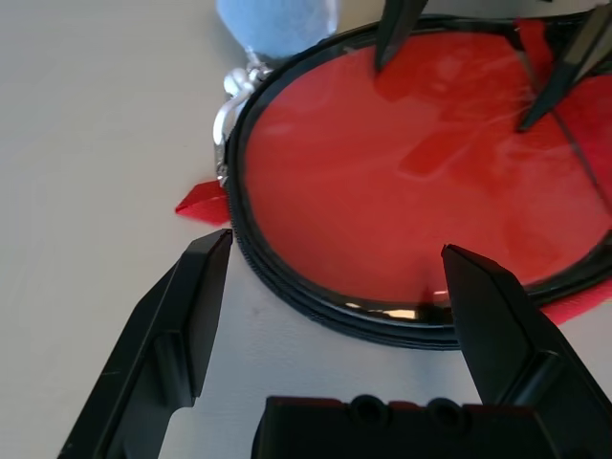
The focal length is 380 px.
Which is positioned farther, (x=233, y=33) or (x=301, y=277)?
(x=233, y=33)

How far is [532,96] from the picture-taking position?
181 millimetres

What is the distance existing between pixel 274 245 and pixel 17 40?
279mm

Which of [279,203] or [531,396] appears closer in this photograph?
[531,396]

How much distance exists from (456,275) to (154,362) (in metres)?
0.09

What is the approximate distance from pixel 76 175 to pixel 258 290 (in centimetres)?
13.0

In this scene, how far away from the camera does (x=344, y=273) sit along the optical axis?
14.8cm

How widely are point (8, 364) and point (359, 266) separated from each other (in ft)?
0.52

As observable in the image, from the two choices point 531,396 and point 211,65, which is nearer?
point 531,396

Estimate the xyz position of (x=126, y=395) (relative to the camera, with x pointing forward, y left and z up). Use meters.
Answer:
(0.065, 0.031, -0.028)

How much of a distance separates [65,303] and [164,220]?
5.9 centimetres

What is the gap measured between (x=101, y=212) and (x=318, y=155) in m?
0.12

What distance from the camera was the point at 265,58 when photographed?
218 mm

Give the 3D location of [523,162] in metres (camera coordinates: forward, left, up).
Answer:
(0.161, -0.093, 0.030)

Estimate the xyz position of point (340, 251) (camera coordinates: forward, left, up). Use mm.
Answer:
(152, -14, -8)

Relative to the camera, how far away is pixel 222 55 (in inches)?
9.56

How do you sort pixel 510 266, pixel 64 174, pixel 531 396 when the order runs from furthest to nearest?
pixel 64 174 → pixel 510 266 → pixel 531 396

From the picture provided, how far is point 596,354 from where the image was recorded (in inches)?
5.47

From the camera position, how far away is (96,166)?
21.2 cm

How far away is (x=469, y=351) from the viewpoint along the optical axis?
0.338 ft

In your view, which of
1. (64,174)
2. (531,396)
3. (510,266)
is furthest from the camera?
(64,174)

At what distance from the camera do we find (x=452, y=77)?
0.19 metres

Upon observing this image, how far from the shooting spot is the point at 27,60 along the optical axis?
0.875 feet
